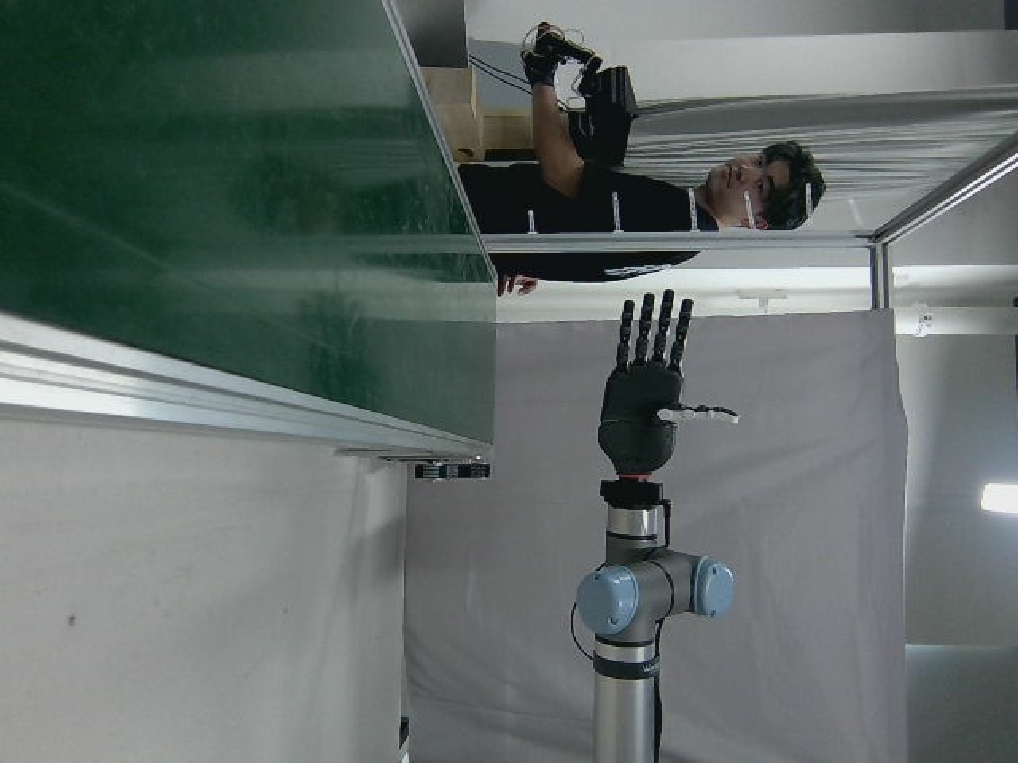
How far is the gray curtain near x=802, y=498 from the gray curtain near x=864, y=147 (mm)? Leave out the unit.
1587
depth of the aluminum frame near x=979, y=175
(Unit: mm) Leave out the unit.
1037
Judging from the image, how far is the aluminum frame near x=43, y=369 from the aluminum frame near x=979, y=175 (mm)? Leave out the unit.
1199
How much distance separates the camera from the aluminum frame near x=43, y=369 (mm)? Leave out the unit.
163
